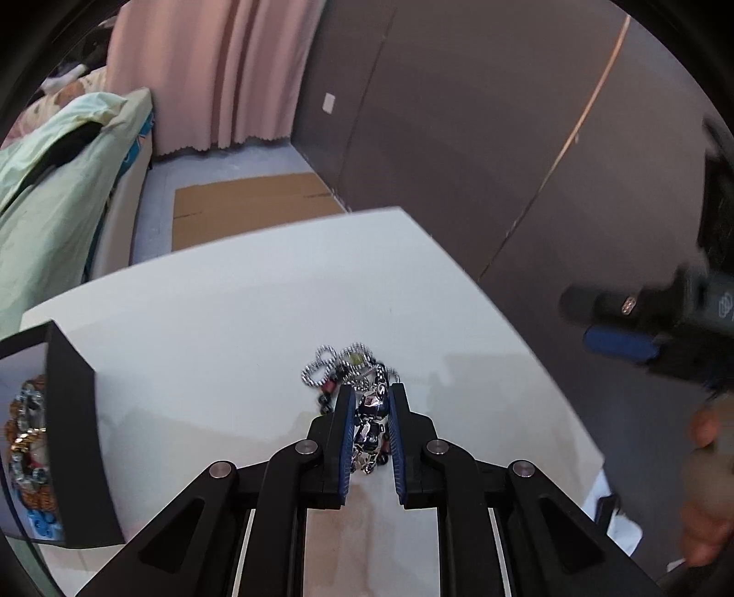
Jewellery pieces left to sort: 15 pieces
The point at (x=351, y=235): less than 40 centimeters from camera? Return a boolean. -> True
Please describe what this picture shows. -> A black two-jawed gripper is positioned over a small pile of beaded and metallic jewellery on a white table, with an open box of jewellery to the left and a bedroom in the background.
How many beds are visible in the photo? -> One bed
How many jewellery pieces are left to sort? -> 15 pieces
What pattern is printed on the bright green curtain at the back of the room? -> The curtain is not bright green; it is plain pink.
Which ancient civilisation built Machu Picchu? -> The Inca civilisation
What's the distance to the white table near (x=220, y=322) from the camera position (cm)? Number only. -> 17.7
